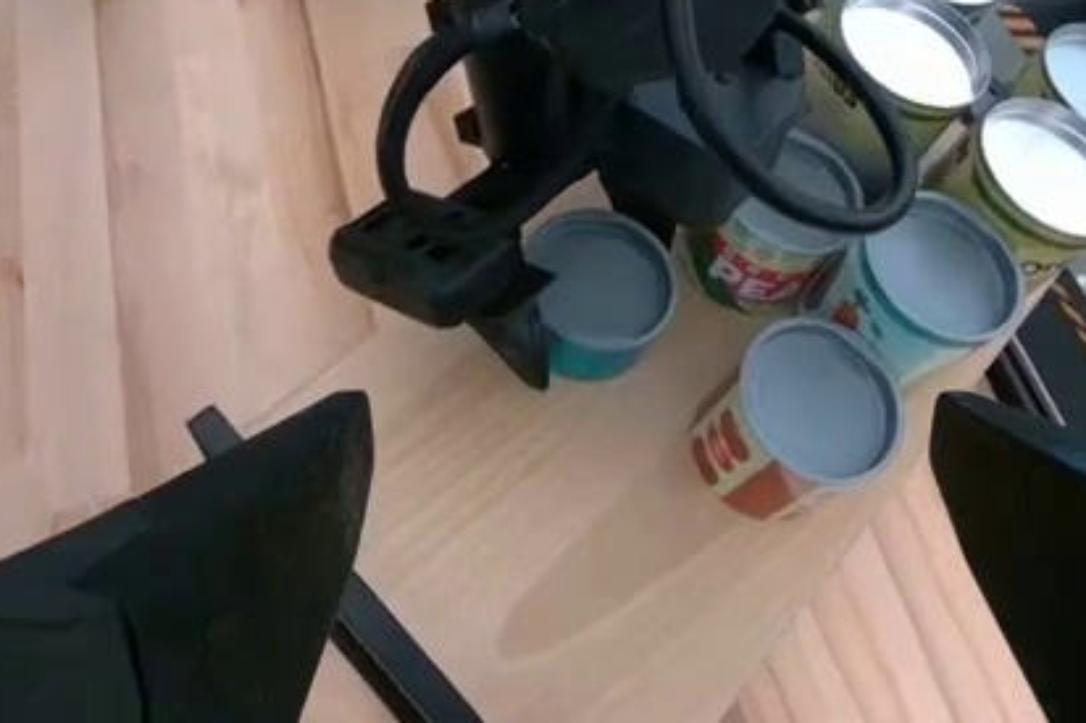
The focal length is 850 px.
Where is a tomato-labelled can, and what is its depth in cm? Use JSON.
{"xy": [798, 427], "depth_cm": 30.8}
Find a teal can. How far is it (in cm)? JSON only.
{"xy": [611, 295], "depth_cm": 34.8}
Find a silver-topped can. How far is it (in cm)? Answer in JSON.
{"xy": [1045, 180], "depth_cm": 33.2}
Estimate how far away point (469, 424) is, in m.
0.34
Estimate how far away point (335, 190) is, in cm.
54.4
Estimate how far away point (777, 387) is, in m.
0.31
